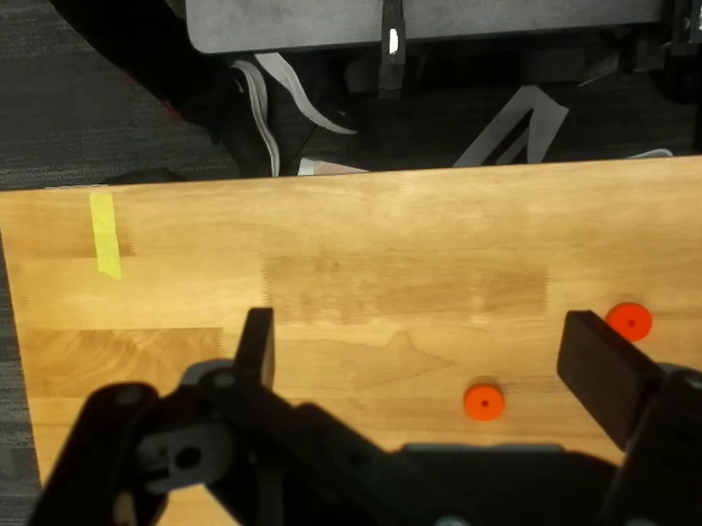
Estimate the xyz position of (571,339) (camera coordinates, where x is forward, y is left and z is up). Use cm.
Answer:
(15.8, -6.3, -2.2)

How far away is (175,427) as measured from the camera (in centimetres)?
10.8

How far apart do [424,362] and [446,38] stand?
296 millimetres

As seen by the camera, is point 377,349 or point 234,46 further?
point 377,349

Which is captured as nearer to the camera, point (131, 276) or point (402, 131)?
point (131, 276)

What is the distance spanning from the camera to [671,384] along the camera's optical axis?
0.391 ft

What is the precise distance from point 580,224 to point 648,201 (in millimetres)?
59

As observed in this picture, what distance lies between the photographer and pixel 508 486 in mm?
89

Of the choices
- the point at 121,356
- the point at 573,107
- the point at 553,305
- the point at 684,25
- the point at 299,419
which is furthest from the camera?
the point at 573,107

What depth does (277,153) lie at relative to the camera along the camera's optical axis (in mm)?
1091

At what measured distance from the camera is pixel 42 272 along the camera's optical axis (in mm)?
531

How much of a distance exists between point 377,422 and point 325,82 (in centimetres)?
77.5

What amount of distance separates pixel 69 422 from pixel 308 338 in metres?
0.285

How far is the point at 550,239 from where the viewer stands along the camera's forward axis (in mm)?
503

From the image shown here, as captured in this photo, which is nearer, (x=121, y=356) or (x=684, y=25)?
(x=684, y=25)

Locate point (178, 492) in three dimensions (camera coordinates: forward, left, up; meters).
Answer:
(0.576, 0.189, -0.252)

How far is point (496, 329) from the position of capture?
523 millimetres

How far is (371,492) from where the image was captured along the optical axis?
0.076 meters

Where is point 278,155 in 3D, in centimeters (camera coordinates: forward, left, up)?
(109.0, 15.0, 21.9)

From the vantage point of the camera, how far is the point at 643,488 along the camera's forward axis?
79 mm

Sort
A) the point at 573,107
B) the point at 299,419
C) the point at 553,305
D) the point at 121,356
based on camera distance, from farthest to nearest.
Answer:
the point at 573,107 → the point at 121,356 → the point at 553,305 → the point at 299,419

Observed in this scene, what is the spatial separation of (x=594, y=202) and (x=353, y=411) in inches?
11.88

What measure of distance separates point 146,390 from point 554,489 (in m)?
0.078
